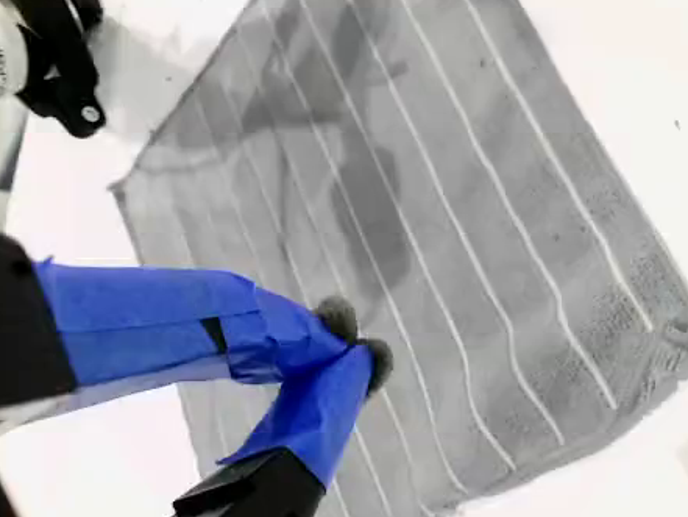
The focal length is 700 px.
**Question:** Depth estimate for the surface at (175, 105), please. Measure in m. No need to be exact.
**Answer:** 0.46 m

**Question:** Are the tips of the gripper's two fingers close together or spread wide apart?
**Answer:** Close together

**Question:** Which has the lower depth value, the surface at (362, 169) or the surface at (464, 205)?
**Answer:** The surface at (464, 205)

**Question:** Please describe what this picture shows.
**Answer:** A robot gripper with blue-covered fingers and dark rounded tips is positioned over a grey cloth with white stripes, which is spread on a white surface.

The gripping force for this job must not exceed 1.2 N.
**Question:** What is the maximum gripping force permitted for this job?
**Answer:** 1.2 N

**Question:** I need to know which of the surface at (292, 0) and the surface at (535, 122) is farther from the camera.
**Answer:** The surface at (292, 0)

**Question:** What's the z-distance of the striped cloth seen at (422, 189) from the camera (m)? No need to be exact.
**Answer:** 0.31 m

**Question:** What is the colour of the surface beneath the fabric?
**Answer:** White

